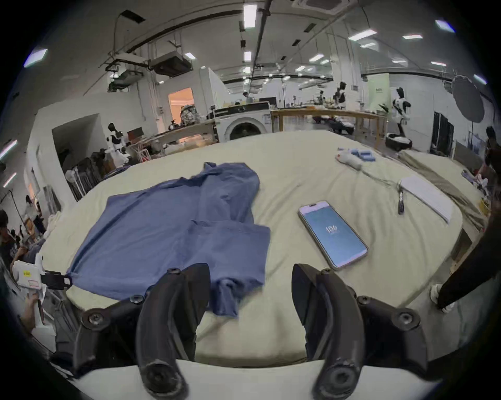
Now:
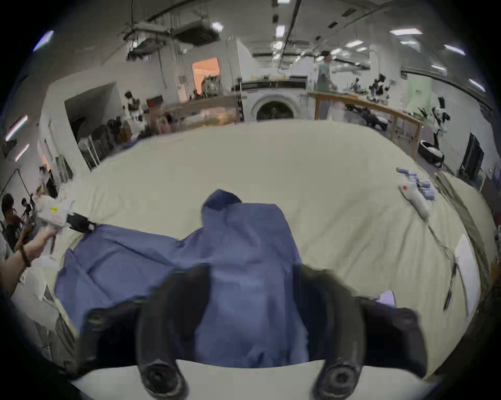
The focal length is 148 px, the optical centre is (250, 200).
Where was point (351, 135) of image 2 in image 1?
[303, 136]
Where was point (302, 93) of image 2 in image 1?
[267, 112]
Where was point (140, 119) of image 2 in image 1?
[123, 152]
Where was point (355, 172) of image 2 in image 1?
[299, 155]
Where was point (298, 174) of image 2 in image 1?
[257, 162]
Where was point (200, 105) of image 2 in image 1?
[179, 133]
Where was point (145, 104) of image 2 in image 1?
[127, 137]
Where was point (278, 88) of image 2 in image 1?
[246, 111]
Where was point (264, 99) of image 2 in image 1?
[235, 122]
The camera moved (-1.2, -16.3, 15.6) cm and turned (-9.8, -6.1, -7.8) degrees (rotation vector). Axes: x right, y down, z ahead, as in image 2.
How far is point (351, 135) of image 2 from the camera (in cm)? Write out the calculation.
Same point in image 1: (303, 136)
Lens distortion: too large to triangulate
Depth by eye ≈ 55.3 cm
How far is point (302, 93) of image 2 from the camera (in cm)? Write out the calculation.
Same point in image 1: (267, 112)
Lens distortion: too large to triangulate
Depth by eye ≈ 102.3 cm
